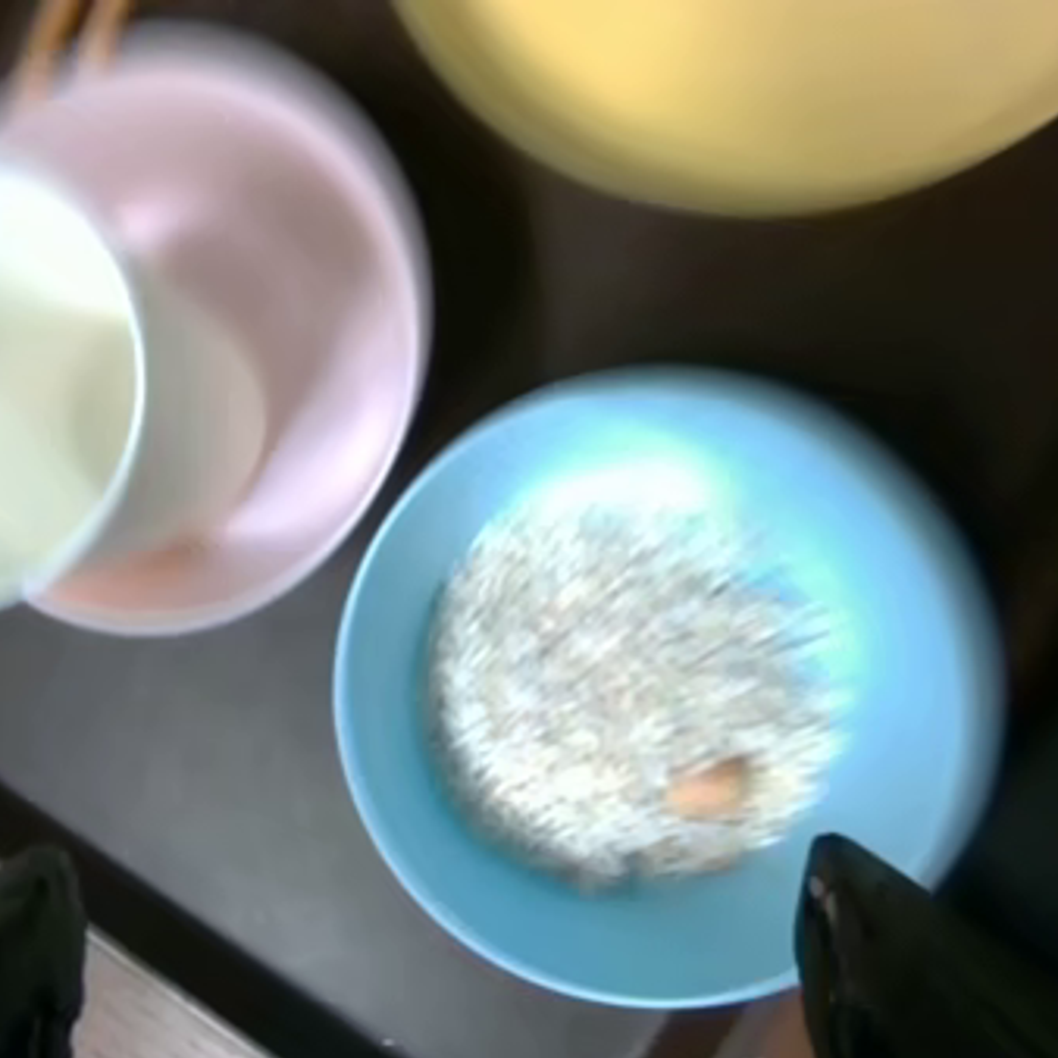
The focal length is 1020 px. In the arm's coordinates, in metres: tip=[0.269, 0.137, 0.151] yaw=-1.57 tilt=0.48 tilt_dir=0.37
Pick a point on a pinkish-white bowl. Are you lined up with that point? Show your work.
Pinkish-white bowl: at (211, 145)
Going straight down, the gripper lands at: (536, 723)
Error right in the image ≈ -0.067 m
Error up in the image ≈ 0.124 m
Image right, in the arm's axes = (cos(yaw), sin(yaw)) = (cos(-1.57), sin(-1.57)) = (0.001, -1.000)
Image up, in the arm's axes = (-sin(yaw), cos(yaw)) = (1.000, 0.001)
Move = error right × image right + error up × image up = -0.067 × (0.001, -1.000) + 0.124 × (1.000, 0.001) = (0.124, 0.067) m
New position = tip + move = (0.269, 0.137) + (0.124, 0.067) = (0.393, 0.204) m
Length of the move = √(0.124² + 0.067²) = 0.141 m
Lined up (within 0.02 m)? 0.141 ≥ 0.02, so no
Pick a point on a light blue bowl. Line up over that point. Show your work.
Light blue bowl: at (668, 943)
Going straight down, the gripper lands at: (536, 723)
Error right in the image ≈ 0.029 m
Error up in the image ≈ -0.044 m
Image right, in the arm's axes = (cos(yaw), sin(yaw)) = (cos(-1.57), sin(-1.57)) = (0.001, -1.000)
Image up, in the arm's axes = (-sin(yaw), cos(yaw)) = (1.000, 0.001)
Move = error right × image right + error up × image up = 0.029 × (0.001, -1.000) + (-0.044) × (1.000, 0.001) = (-0.044, -0.029) m
New position = tip + move = (0.269, 0.137) + (-0.044, -0.029) = (0.225, 0.108) m
Length of the move = √((-0.044)² + (-0.029)²) = 0.053 m
Lined up before moving (within 0.02 m)? 0.053 ≥ 0.02, so no
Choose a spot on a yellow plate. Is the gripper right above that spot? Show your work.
Yellow plate: at (737, 107)
Going straight down, the gripper lands at: (536, 723)
Error right in the image ≈ 0.044 m
Error up in the image ≈ 0.141 m
Image right, in the arm's axes = (cos(yaw), sin(yaw)) = (cos(-1.57), sin(-1.57)) = (0.001, -1.000)
Image up, in the arm's axes = (-sin(yaw), cos(yaw)) = (1.000, 0.001)
Move = error right × image right + error up × image up = 0.044 × (0.001, -1.000) + 0.141 × (1.000, 0.001) = (0.141, -0.044) m
New position = tip + move = (0.269, 0.137) + (0.141, -0.044) = (0.410, 0.093) m
Length of the move = √(0.141² + (-0.044)²) = 0.148 m
Lined up (within 0.02 m)? 0.148 ≥ 0.02, so no
